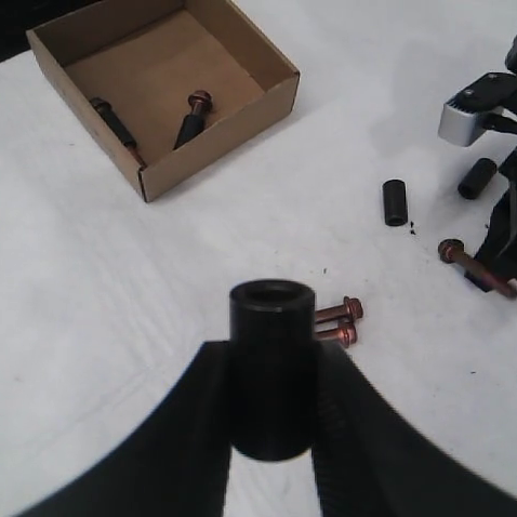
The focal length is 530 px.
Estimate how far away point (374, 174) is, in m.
0.43
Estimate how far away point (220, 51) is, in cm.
46.0
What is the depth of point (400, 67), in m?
0.47
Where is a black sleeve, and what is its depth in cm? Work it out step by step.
Position in the image: (273, 362)
Edges: (272, 279), (272, 461)
Size in pixels = 461 − 279 = 182 px
Physical size ≈ 3.7 cm
Depth = focal length × physical size / size in pixels = 530 × 3.7 / 182 = 10.8 cm
